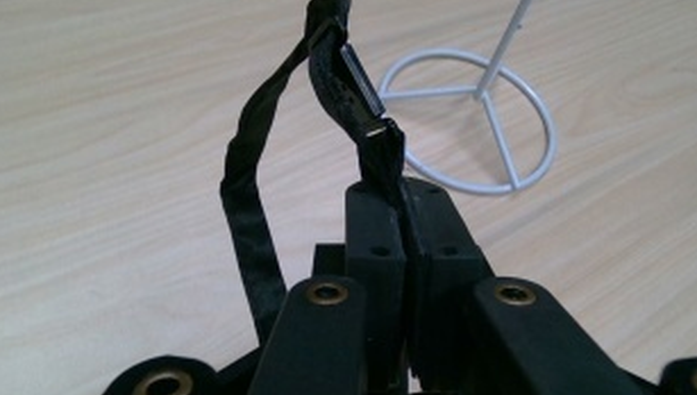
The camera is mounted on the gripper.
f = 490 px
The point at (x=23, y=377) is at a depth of 23.1 centimeters.
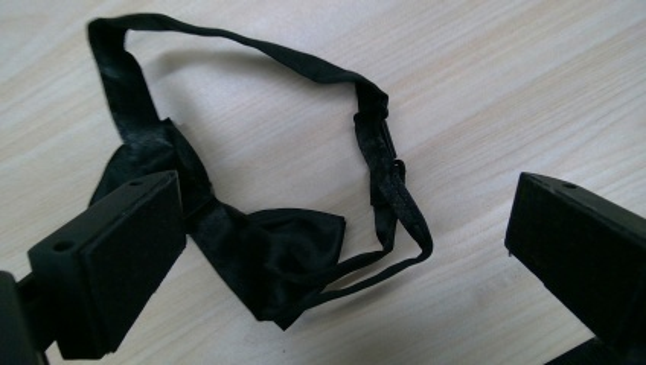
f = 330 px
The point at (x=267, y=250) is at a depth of 12.5 centimeters.
